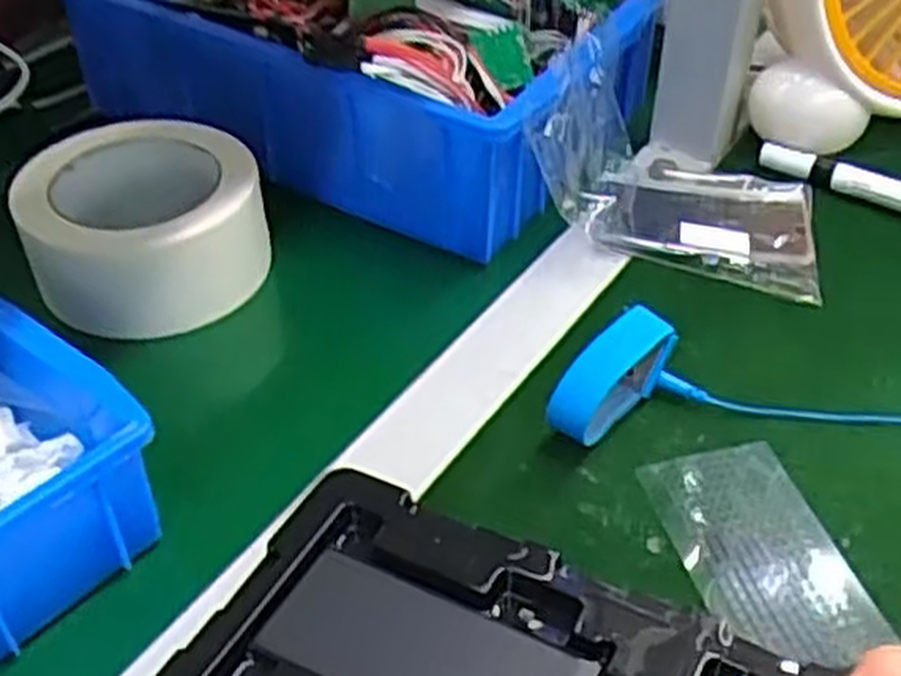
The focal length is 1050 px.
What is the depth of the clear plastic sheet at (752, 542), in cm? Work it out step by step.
Endpoints: (693, 453), (839, 670)
True size ≈ 10.1 cm
Size in pixels = √((839 - 693)² + (670 - 453)²) = 262 px
Distance from the camera = focal length · true size / size in pixels = 1050 · 10.1 / 262 = 40.5 cm
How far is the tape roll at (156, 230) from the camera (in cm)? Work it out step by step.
Endpoints: (13, 225), (268, 225)
True size ≈ 12.2 cm
Size in pixels = 268 - 13 = 255 px
Distance from the camera = focal length · true size / size in pixels = 1050 · 12.2 / 255 = 50.2 cm
